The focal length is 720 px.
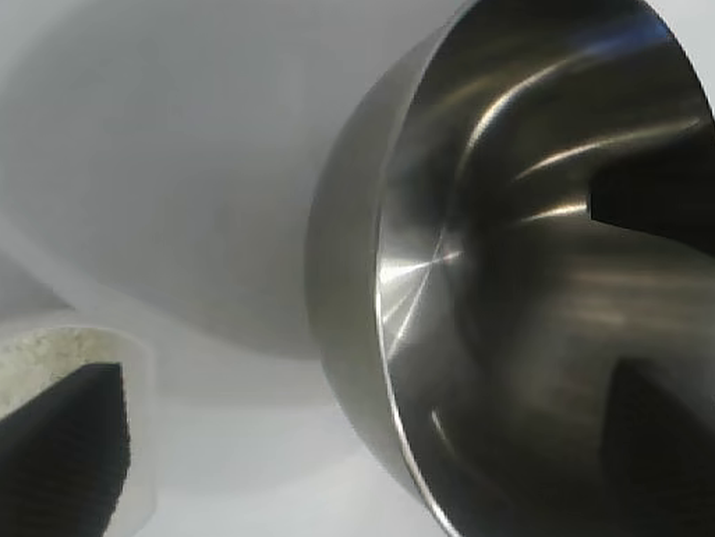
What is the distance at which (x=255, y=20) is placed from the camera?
1.079 ft

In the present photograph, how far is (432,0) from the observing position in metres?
0.379

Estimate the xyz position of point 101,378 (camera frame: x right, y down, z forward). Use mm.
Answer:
(-41, 18, 118)

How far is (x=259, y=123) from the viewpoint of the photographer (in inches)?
13.11

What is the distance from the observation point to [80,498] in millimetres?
101

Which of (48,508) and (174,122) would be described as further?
(174,122)

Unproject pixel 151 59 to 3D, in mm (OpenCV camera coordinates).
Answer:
(-88, -89, 306)

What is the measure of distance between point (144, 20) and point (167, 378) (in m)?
0.153

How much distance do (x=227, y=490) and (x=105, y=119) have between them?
173 millimetres

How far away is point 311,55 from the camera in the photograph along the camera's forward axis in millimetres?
344

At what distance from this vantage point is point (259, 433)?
0.340 metres

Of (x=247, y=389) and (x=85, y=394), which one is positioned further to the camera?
(x=247, y=389)

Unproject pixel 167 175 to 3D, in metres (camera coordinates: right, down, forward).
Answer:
(-0.082, -0.040, 0.312)

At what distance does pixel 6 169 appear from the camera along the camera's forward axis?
0.280 m

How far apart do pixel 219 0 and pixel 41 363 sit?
18.0cm

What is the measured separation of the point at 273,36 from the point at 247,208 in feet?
0.267

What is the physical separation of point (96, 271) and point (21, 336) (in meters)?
0.084

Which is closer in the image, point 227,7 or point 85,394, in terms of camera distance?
point 85,394

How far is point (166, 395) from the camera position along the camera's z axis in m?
0.318

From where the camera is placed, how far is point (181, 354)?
32.0cm
